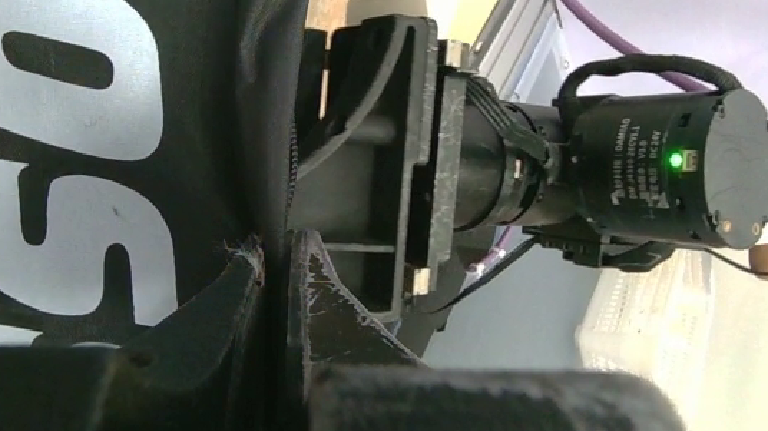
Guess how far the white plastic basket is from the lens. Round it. 83 cm
